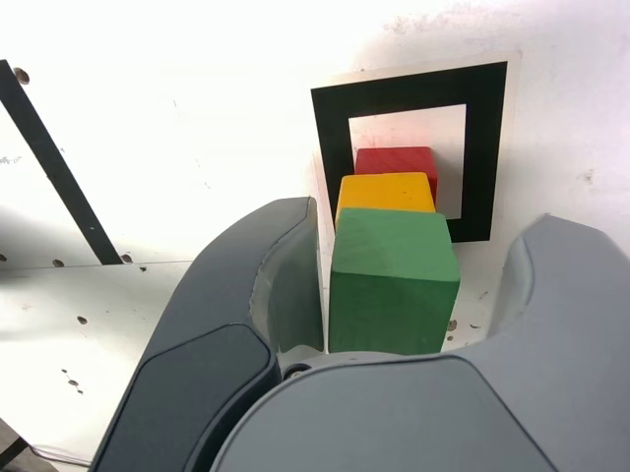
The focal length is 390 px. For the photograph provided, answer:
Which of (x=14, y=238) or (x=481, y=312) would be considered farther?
(x=14, y=238)

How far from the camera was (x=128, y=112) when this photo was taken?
226 millimetres

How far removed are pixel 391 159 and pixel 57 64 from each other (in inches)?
7.67

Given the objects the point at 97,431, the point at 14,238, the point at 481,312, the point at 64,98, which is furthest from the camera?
the point at 97,431

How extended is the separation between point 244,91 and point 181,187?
0.08 m

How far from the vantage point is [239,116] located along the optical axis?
8.59 inches

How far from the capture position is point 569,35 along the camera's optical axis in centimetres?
17.5

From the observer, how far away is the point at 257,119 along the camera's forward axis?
0.22 metres

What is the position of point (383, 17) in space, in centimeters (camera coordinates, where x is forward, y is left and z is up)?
(18.1, -3.4, 10.4)

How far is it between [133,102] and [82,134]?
45mm

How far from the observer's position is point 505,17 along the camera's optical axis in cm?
17.5

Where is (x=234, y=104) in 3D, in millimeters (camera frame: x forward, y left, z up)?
(215, 43, 74)

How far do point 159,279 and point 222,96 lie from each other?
0.524 ft

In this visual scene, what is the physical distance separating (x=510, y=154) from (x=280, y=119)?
0.13 m

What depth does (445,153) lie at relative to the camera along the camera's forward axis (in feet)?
0.70

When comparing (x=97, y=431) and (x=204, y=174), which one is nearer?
(x=204, y=174)

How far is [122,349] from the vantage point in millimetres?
364

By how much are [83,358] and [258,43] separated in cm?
35.4

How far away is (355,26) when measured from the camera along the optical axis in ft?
0.61

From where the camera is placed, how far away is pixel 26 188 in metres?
0.27

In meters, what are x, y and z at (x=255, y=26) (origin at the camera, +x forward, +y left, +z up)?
(0.190, 0.028, 0.105)

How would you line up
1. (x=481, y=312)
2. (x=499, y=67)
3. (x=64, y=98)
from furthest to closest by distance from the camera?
(x=481, y=312)
(x=64, y=98)
(x=499, y=67)
